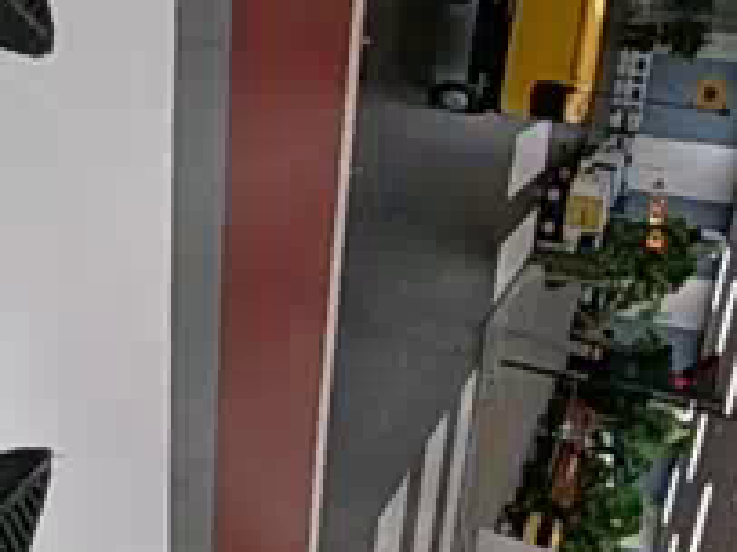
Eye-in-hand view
What is the distance between the camera and the point at column 324, row 495? A rough figure will do. About 3.7 meters
What is the distance between the camera and the point at column 466, row 295? A rough figure will do. About 5.9 meters
What is the distance between the camera and the point at column 328, row 466? A rough figure will do. About 3.6 meters
What is the distance between the camera and the point at column 252, row 295? A rough figure will do. About 2.6 meters
What is the distance between the camera and the point at column 586, row 23? A rough figure will do. About 3.7 meters
What is the distance between the camera and the point at column 644, row 550? A rough figure will do. About 13.6 meters
